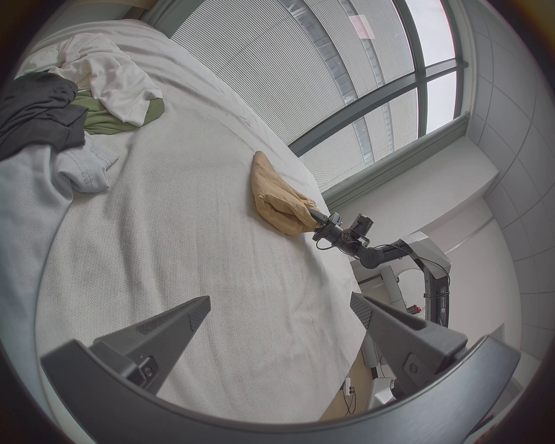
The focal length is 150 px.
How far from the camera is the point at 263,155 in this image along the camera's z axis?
1.526 feet

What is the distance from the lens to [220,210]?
0.817 ft

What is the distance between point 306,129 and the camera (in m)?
1.245

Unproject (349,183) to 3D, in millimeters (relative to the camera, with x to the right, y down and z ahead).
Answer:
(880, -458, 1654)

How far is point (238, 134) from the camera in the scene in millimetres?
444

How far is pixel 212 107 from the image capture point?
378 millimetres

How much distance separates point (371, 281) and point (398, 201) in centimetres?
128.9

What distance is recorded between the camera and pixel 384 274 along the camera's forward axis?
5.947 ft

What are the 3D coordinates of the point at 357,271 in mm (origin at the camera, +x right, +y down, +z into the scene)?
(1330, 813, 2207)

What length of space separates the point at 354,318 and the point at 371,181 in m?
1.697

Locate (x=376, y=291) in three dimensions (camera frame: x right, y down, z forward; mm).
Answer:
(1571, 1082, 1940)

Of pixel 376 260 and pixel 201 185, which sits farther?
pixel 376 260

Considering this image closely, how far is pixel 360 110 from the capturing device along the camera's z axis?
3.306 feet

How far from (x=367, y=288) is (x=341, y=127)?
229.5 centimetres

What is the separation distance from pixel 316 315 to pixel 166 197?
0.400m

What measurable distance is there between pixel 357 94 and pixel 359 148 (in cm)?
56.5

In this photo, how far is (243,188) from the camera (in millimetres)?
336

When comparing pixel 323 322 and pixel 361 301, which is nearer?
pixel 361 301

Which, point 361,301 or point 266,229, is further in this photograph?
point 266,229

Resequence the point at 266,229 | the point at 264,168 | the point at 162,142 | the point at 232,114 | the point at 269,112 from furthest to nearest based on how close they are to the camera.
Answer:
the point at 269,112, the point at 232,114, the point at 264,168, the point at 266,229, the point at 162,142

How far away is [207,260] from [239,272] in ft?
0.187

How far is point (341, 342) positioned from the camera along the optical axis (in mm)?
363

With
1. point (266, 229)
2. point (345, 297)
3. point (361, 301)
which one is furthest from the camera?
point (345, 297)
